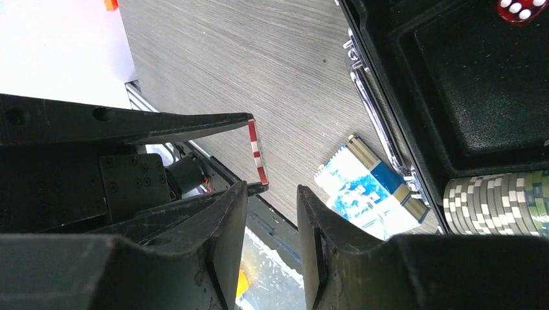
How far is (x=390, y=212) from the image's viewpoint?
24.2 cm

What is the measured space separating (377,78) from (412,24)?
35 millimetres

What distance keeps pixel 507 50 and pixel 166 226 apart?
0.677ft

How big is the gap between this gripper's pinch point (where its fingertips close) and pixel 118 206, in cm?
9.0

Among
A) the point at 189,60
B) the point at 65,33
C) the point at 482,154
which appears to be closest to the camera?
the point at 482,154

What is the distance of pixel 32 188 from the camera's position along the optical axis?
0.413ft

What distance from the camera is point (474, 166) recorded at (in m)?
0.175

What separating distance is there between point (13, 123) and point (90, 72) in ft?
1.945

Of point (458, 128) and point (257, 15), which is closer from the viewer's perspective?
point (458, 128)

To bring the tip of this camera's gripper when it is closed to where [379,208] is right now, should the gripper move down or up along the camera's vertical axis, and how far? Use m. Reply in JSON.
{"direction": "down", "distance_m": 0.030}

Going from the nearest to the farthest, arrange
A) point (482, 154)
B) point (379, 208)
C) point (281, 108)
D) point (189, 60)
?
point (482, 154), point (379, 208), point (281, 108), point (189, 60)

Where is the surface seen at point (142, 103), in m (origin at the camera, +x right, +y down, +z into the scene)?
(-0.314, -0.122, 0.652)

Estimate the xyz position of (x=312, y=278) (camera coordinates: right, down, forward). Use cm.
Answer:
(1.1, 3.6, 8.2)

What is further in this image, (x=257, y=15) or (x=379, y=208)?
(x=257, y=15)

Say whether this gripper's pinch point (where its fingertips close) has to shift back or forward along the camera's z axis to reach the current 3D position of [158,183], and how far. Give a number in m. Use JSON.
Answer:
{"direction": "forward", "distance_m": 0.045}

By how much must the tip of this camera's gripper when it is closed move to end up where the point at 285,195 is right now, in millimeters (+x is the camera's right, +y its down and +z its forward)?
(17, 38, 241)

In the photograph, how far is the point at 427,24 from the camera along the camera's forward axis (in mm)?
170

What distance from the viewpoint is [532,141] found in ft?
0.528

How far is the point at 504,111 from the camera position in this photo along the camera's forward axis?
164 mm

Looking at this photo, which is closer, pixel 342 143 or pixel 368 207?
pixel 368 207

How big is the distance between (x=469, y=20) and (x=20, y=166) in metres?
0.239

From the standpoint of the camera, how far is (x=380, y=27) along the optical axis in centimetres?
17.0

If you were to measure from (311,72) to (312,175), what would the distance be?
0.124 m

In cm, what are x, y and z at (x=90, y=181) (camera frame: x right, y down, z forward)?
(-10.1, 1.4, 15.0)

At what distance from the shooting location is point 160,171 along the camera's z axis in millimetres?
199

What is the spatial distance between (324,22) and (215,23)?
15.5 cm

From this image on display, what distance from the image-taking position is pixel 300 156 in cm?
32.9
